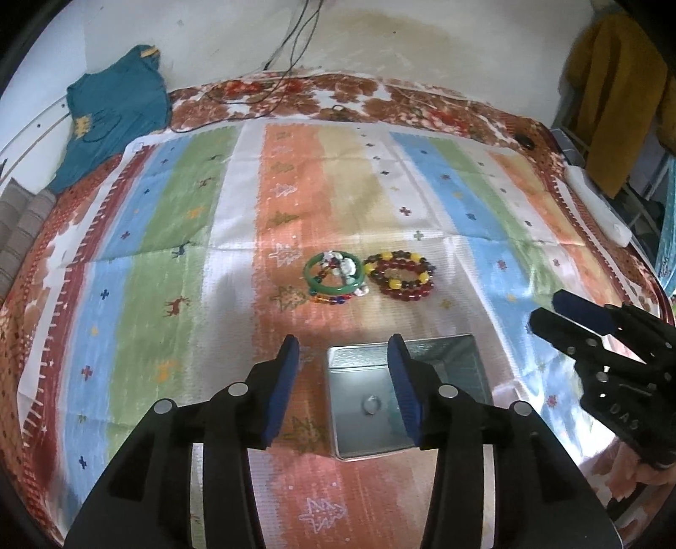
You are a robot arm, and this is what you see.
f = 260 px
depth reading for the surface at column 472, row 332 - 28.4 centimeters
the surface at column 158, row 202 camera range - 34.8 centimeters
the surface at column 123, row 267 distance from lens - 26.9 centimeters
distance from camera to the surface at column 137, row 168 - 40.6 centimeters
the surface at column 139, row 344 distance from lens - 21.9 centimeters
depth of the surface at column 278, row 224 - 34.9 centimeters
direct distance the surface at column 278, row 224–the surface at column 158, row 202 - 23.1 centimeters
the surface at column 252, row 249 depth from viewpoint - 31.7 centimeters
